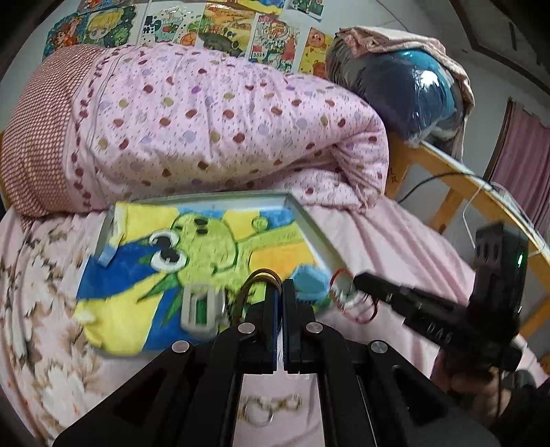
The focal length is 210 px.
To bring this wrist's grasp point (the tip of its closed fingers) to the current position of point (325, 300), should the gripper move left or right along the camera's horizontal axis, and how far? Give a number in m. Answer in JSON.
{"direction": "right", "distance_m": 0.061}

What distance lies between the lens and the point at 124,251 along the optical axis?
0.852 ft

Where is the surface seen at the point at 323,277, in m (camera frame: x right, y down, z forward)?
(0.062, 0.059, 0.265)

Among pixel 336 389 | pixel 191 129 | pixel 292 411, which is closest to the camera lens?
pixel 336 389

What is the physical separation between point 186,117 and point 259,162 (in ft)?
0.487

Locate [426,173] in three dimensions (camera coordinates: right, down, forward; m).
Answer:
(0.403, -0.157, 0.447)

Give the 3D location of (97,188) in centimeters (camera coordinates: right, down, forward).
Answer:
(-29.3, -7.2, 24.9)

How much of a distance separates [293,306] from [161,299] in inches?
8.17

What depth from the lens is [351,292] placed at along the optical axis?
0.869 feet

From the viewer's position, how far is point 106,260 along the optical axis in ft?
0.713

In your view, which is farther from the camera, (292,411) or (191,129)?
(191,129)

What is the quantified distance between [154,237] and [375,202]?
0.482m

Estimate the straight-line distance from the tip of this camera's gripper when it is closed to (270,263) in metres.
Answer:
0.188

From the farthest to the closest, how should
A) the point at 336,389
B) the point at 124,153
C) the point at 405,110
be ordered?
the point at 405,110 → the point at 124,153 → the point at 336,389

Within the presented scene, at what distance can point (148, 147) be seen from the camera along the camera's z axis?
0.836 feet

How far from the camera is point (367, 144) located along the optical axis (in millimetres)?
402

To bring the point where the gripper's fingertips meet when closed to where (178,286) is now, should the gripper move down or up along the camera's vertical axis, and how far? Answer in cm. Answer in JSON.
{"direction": "down", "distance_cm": 3.6}

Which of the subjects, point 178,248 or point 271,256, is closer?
point 178,248

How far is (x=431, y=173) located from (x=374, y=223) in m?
0.231

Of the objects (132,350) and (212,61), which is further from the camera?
(212,61)

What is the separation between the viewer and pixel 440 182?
417mm

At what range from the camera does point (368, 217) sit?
1.512ft

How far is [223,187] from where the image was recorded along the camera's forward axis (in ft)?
1.279

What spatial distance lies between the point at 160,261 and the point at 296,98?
1.152 ft

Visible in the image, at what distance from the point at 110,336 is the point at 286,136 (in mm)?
384

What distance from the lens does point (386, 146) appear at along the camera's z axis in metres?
0.415

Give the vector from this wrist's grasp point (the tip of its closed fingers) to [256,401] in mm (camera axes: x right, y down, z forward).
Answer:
(-20, 140, 35)
